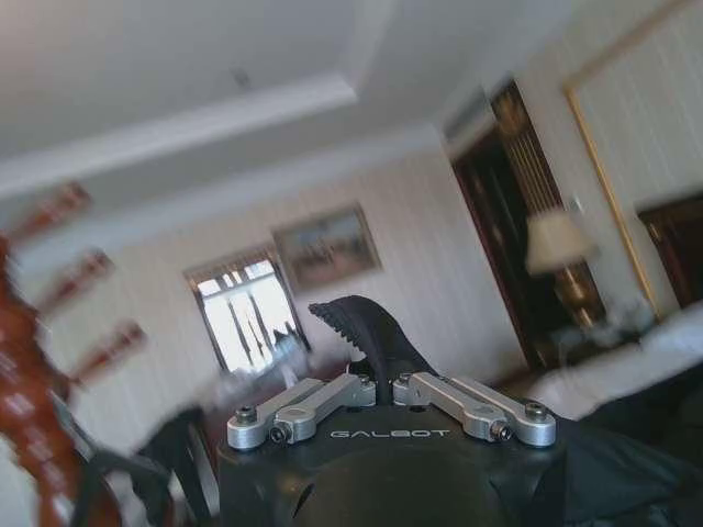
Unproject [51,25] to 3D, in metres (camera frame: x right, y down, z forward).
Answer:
(-1.118, -0.898, 1.585)

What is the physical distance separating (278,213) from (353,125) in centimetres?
95.4

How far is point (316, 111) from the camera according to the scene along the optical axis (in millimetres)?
2869

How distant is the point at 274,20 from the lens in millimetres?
2003

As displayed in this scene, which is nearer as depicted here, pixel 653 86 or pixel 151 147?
pixel 653 86

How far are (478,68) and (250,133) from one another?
170.9 centimetres

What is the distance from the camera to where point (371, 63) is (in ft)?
8.24

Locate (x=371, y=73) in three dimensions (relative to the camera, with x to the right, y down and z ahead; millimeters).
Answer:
(109, -1199, 2638)

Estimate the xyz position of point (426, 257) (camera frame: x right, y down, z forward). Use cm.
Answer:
(65.5, -10.4, 390.2)

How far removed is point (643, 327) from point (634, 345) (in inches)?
6.69

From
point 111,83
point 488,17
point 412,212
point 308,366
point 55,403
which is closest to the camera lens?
point 55,403

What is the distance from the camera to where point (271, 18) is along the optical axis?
6.519 ft

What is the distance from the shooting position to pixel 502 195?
3905 millimetres

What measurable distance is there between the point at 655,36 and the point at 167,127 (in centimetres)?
255.7

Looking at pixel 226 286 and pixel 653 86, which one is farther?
pixel 226 286

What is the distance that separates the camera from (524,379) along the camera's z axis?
3741 millimetres

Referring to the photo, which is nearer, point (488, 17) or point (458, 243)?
point (488, 17)

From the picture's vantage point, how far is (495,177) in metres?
3.90

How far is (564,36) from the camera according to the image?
7.856ft

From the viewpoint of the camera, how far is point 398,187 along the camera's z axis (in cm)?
391.7

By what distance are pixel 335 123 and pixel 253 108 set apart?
2.376 ft

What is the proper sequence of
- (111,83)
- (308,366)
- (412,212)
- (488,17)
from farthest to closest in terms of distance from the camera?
1. (412,212)
2. (308,366)
3. (488,17)
4. (111,83)

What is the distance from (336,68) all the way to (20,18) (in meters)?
1.61
